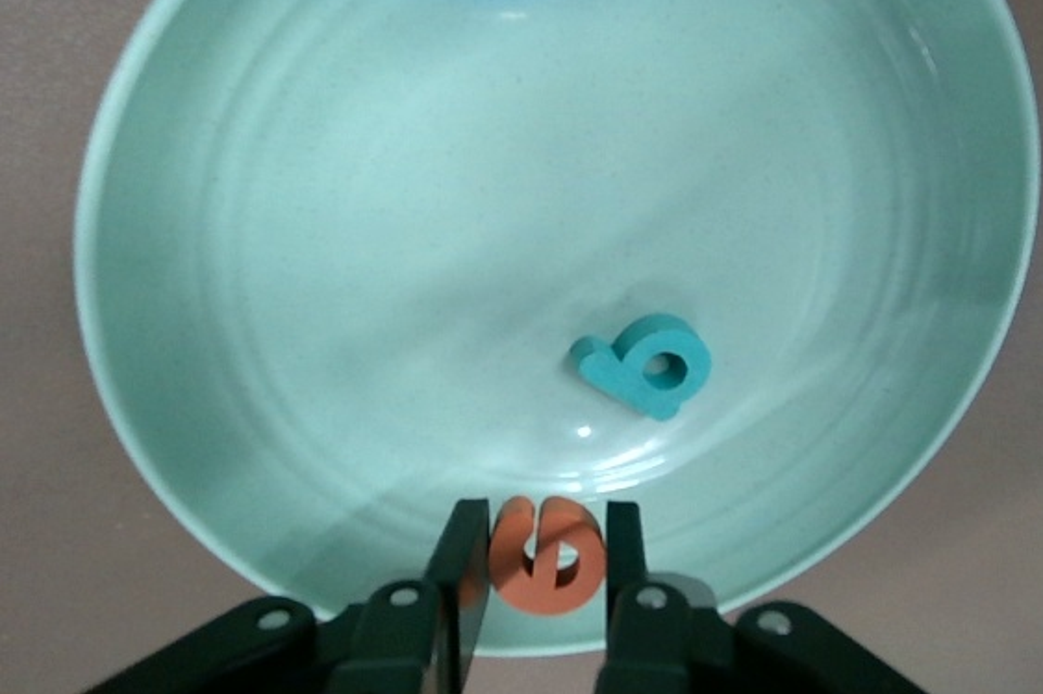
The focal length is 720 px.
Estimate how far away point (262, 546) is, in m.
0.162
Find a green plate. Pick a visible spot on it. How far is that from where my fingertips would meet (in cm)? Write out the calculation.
Where the fingertips would meet: pixel (550, 544), depth ≈ 16.4 cm
Green plate: pixel (260, 206), depth ≈ 14.4 cm
Forward = object depth − fingertip depth = 14.4 − 16.4 = -2.0 cm
Right of the fingertips ≈ -5.7 cm
Down from the fingertips ≈ -7.5 cm
Total distance = √(forward² + right² + down²) = √((-2.0)² + (-5.7)² + (-7.5)²) = 9.6 cm
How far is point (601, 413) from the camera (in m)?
0.187
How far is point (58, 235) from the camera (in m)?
0.146
